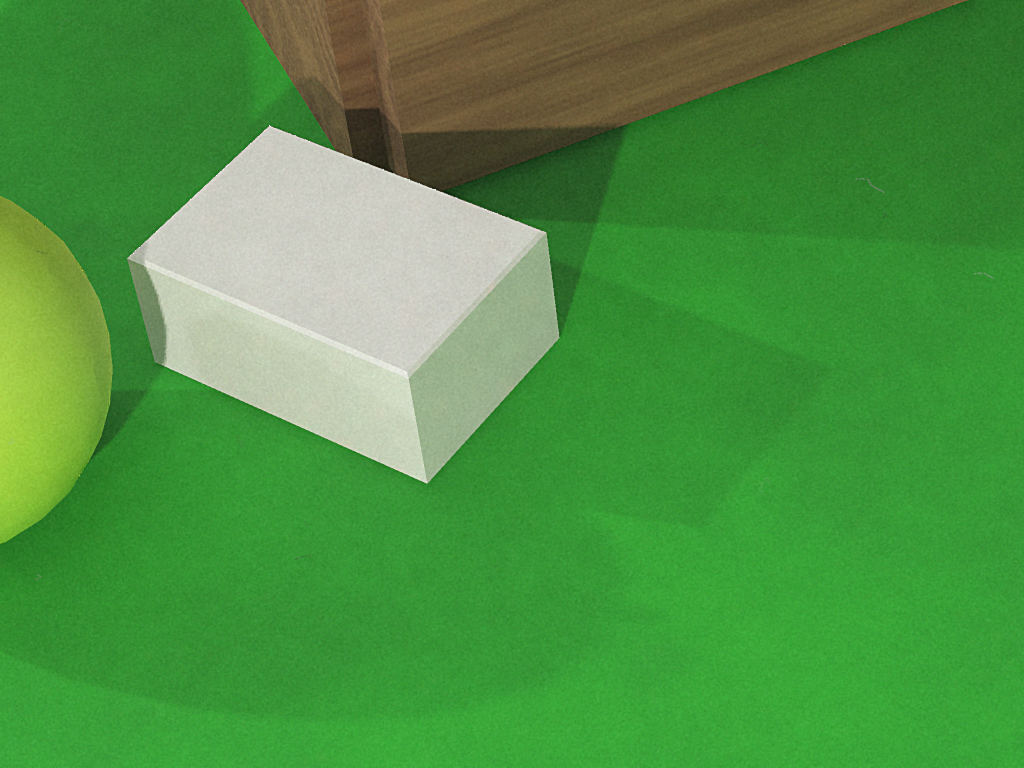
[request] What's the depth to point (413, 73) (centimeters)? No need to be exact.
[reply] 58 cm
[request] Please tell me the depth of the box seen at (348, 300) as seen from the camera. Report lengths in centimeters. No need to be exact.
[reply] 54 cm
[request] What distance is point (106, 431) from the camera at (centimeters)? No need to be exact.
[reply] 57 cm
